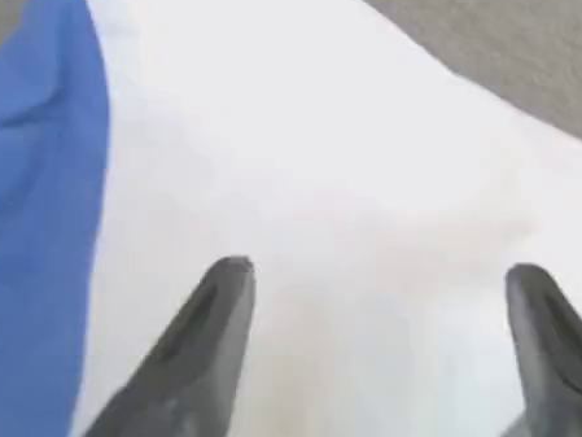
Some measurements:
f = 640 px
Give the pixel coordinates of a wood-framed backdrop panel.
Not in this picture.
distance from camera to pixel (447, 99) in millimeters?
196 millimeters.
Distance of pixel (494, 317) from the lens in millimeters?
178 millimeters.
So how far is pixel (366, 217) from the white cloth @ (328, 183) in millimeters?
16 millimeters.
